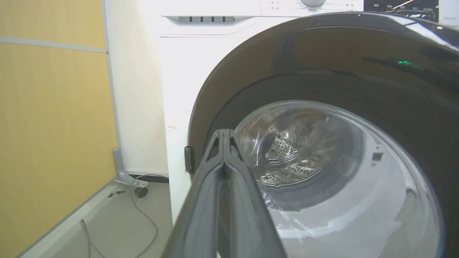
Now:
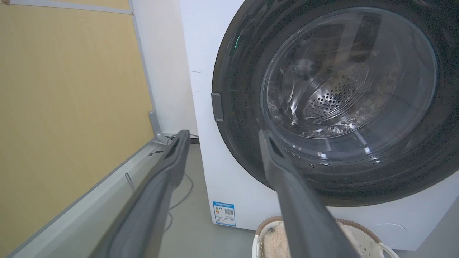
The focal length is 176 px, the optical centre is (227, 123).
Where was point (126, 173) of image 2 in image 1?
[81, 220]
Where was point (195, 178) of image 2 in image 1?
[160, 223]
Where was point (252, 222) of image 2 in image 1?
out of view
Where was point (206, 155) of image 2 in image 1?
[176, 204]
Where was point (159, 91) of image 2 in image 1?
[126, 128]
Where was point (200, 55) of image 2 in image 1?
[176, 112]
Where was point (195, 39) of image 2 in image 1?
[172, 99]
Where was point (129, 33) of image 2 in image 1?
[100, 71]
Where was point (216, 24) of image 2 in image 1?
[192, 89]
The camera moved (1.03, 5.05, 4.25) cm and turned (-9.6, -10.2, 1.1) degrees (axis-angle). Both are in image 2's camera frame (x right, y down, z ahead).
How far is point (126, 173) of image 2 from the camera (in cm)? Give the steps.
Same point in image 1: (81, 220)
Lens distortion: too large to triangulate
Depth by eye ≈ 90.1 cm
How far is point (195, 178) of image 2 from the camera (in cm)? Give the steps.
Same point in image 1: (160, 223)
Lens distortion: small
With the camera's turn undone = (160, 223) rotated by (9.6, 10.2, -1.1) degrees = (199, 184)
Shift in y = 184 − 178 = 6 px, too small to triangulate
Depth by eye ≈ 86.8 cm
